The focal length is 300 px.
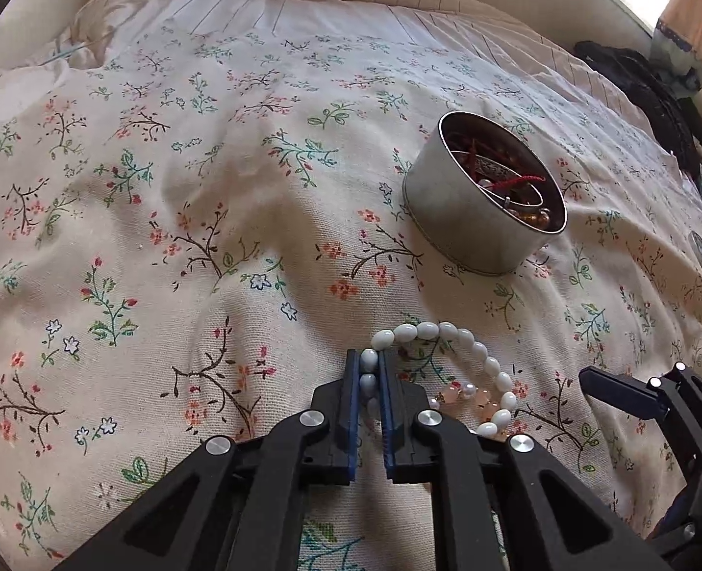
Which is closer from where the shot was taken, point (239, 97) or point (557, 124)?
point (239, 97)

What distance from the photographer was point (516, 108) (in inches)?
10.99

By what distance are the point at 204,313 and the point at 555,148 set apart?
1.021 ft

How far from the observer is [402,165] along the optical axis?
187mm

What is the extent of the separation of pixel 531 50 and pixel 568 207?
62.4 cm

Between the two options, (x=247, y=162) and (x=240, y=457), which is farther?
(x=247, y=162)

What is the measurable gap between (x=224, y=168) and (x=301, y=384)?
13.6 cm

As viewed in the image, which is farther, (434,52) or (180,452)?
(434,52)

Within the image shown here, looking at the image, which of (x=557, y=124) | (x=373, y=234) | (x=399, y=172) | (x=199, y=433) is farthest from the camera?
(x=557, y=124)

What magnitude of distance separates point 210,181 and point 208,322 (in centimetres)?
9.4

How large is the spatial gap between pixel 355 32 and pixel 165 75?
1.018 feet

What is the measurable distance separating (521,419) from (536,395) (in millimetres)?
17

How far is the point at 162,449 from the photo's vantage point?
82 mm

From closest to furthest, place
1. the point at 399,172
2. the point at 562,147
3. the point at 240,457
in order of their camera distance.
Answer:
the point at 240,457 < the point at 399,172 < the point at 562,147

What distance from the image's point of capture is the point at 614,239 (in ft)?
0.60

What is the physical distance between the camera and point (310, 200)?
139 millimetres

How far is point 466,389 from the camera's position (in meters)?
0.12

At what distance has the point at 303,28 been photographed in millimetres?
369

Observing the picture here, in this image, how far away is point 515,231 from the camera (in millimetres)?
132

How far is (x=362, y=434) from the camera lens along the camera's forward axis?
0.10 meters

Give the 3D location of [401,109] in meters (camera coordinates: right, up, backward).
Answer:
(0.040, 0.143, -0.213)

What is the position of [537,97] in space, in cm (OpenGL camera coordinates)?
(26.4, 27.0, -31.1)

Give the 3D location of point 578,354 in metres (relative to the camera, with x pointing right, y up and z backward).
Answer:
(0.133, -0.041, -0.138)
